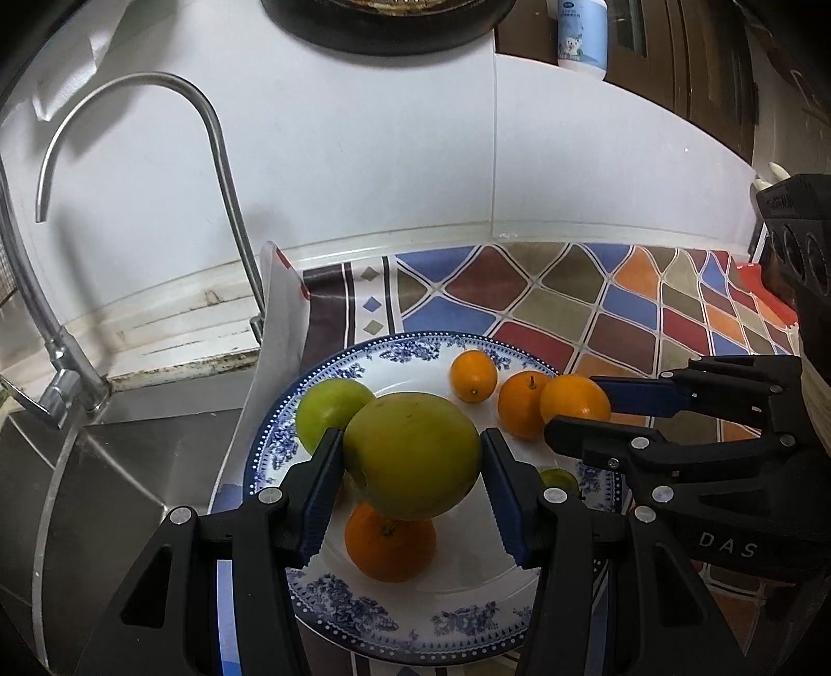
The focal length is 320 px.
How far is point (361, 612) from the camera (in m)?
0.109
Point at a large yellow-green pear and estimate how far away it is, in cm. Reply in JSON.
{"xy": [412, 458], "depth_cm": 9.3}
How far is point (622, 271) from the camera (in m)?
0.329
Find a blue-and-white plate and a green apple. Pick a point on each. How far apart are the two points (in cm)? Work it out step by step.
Blue-and-white plate: pixel (394, 628), depth ≈ 10.2 cm
Green apple: pixel (326, 410), depth ≈ 15.7 cm
Offset in the image plane ≈ 9.9 cm
Depth offset = 15.7 − 10.2 = 5.5 cm
Straight-line distance = √(offset in the image plane² + depth offset²) = √(9.9² + 5.5²) = 11.3 cm
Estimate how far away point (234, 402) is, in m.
0.247
